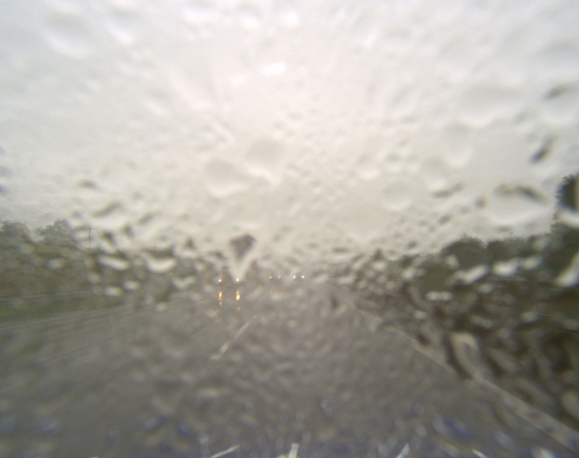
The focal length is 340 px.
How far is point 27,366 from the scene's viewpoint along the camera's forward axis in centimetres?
607

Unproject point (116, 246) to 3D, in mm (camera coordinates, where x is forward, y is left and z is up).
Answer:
(33904, 17229, -1948)

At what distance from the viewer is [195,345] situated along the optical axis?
24.7ft

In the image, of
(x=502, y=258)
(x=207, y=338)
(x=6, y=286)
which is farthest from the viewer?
(x=502, y=258)

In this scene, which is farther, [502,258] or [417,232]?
[502,258]

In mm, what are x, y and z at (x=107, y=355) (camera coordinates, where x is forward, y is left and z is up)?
(6740, 3766, -2625)

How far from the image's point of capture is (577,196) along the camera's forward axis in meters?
33.3

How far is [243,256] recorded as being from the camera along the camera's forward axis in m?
37.0

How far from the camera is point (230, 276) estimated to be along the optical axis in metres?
35.3

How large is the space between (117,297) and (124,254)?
20.1 metres

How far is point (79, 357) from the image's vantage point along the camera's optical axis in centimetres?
667

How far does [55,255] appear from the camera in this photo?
25.8m

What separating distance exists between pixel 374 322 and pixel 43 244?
29.5 meters

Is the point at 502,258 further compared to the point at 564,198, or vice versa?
the point at 502,258

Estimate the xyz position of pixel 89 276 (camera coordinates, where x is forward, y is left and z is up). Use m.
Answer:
(27.51, 16.28, -3.99)

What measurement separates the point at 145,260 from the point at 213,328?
37726 mm

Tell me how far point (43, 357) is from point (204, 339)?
3.26 m

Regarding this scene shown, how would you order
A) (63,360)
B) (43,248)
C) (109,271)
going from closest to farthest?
1. (63,360)
2. (43,248)
3. (109,271)

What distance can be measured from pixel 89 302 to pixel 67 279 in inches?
255

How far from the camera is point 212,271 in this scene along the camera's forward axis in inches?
2651

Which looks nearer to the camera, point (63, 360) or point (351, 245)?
point (351, 245)

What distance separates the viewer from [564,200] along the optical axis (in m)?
36.7

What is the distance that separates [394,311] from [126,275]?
93.5ft
